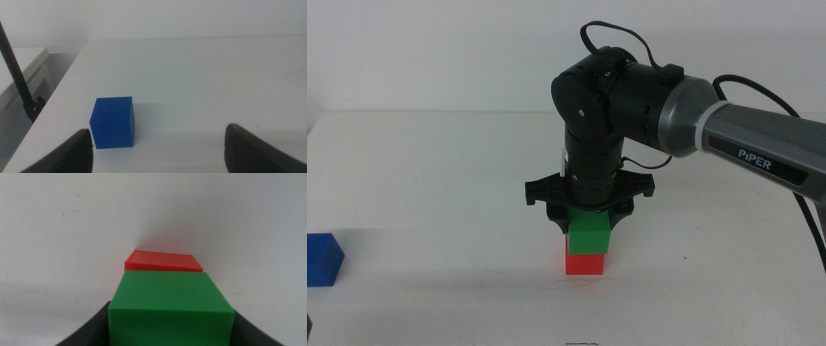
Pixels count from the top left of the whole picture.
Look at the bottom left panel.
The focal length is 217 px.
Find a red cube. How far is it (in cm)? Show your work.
Pixel: (163, 261)
Opposite edges: (126, 260), (197, 261)
Apparent size = sqrt((197 - 126)^2 + (261 - 260)^2) = 71 px
Actual size ≈ 5.4 cm
Distance from the camera = focal length * actual size / apparent size = 217 * 5.4 / 71 = 16.5 cm
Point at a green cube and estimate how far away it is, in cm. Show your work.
Pixel: (170, 308)
Opposite edges: (108, 308), (231, 308)
Apparent size = 231 - 108 = 123 px
Actual size ≈ 5.5 cm
Distance from the camera = focal length * actual size / apparent size = 217 * 5.5 / 123 = 9.7 cm
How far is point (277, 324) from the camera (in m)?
0.192
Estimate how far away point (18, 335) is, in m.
0.202
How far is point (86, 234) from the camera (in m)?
0.181
